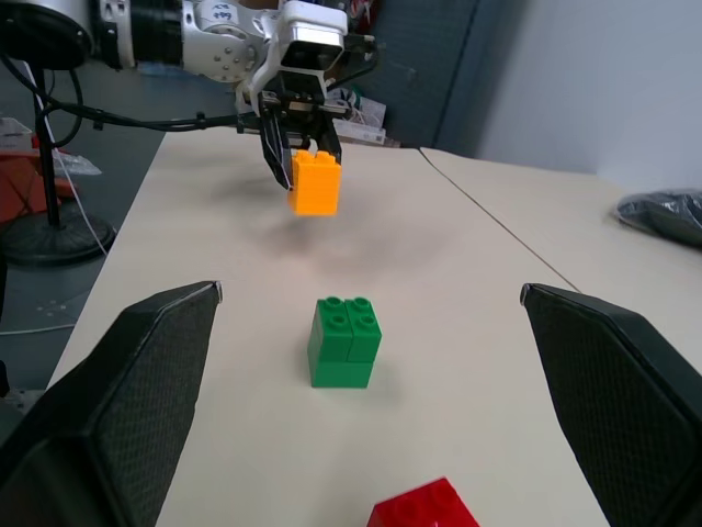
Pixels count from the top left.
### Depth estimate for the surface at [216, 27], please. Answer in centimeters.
35.1 cm

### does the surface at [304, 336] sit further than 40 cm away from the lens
Nope

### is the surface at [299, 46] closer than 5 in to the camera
Nope

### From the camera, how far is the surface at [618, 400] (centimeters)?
6.7 cm

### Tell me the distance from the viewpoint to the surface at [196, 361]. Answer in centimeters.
8.6 cm

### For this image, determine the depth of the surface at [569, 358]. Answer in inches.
3.2 in

